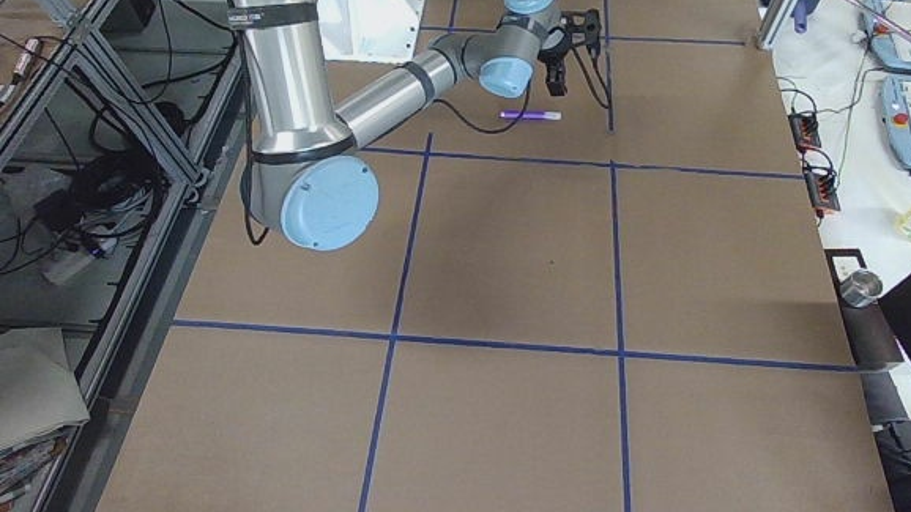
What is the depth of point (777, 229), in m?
1.149
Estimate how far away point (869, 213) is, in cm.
129.4
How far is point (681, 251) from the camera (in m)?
1.122
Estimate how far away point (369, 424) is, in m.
0.939
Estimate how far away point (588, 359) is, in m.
1.000
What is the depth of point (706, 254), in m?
1.120
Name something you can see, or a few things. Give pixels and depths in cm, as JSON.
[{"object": "dark blue pot with lid", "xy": [810, 2], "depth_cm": 164.2}, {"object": "small metal cup", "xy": [861, 289], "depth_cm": 108.5}]
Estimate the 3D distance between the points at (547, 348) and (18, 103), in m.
1.372
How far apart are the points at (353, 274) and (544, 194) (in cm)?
40.6
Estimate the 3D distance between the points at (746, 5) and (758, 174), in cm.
55.9
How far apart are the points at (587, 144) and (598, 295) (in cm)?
35.1
